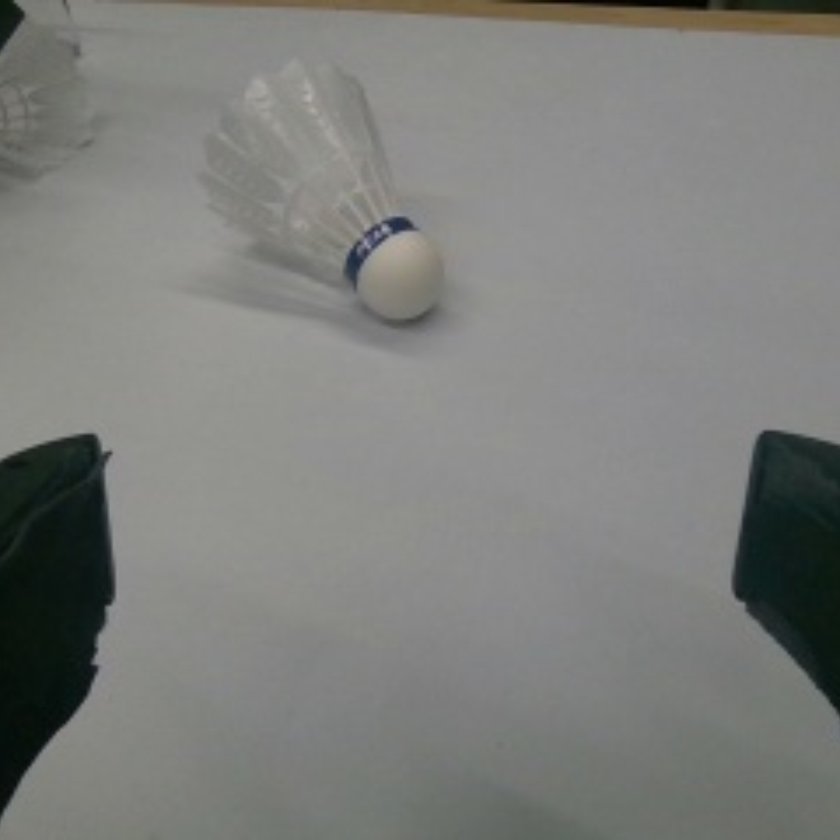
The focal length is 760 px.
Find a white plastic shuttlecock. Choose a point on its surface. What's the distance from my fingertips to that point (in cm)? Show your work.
Where the fingertips would meet: pixel (419, 464), depth ≈ 11.2 cm
White plastic shuttlecock: pixel (295, 176), depth ≈ 22.3 cm
Forward = object depth - fingertip depth = 22.3 - 11.2 = 11.1 cm
Right of the fingertips ≈ -2.7 cm
Down from the fingertips ≈ -7.8 cm
Straight-line distance = sqrt(forward^2 + right^2 + down^2) = sqrt(11.1^2 + (-2.7)^2 + (-7.8)^2) = 13.8 cm
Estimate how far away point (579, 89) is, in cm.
33.8
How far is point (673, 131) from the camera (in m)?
0.299
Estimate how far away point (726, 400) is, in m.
0.190
